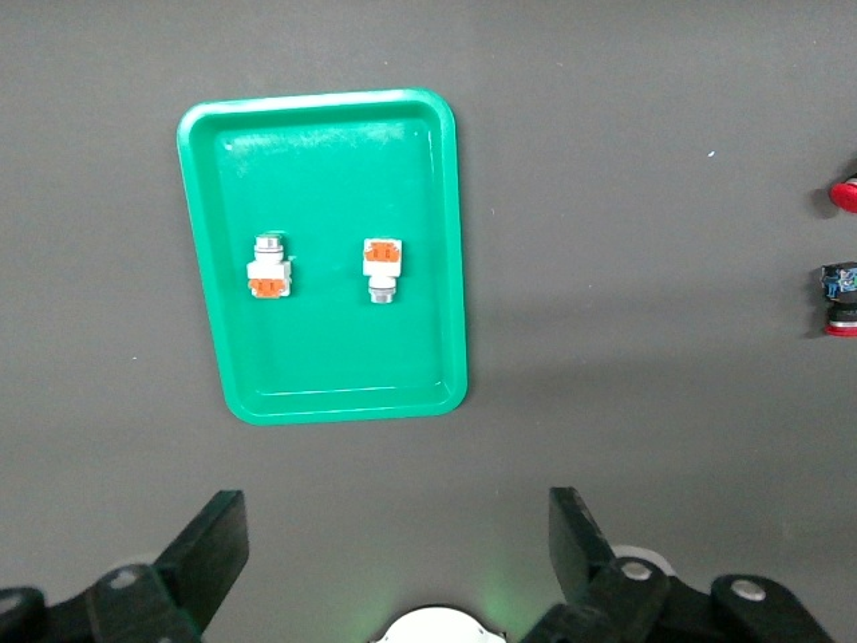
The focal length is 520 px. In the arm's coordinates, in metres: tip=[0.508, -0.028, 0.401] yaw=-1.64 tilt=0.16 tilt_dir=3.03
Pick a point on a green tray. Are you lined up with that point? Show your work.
Green tray: pixel (331, 170)
Where the gripper would land: (425, 291)
Error right in the image: about -0.092 m
Error up in the image: about 0.125 m
Image right, in the arm's axes = (cos(yaw), sin(yaw)) = (cos(-1.64), sin(-1.64)) = (-0.069, -0.998)
Image up, in the arm's axes = (-sin(yaw), cos(yaw)) = (0.998, -0.069)
Move = error right * image right + error up * image up = -0.092 * (-0.069, -0.998) + 0.125 * (0.998, -0.069) = (0.131, 0.083) m
New position = tip + move = (0.508, -0.028) + (0.131, 0.083) = (0.639, 0.055) m
Length of the move = sqrt(0.131^2 + 0.083^2) = 0.155 m
Lined up (within 0.02 m)? 0.155 >= 0.02, so no
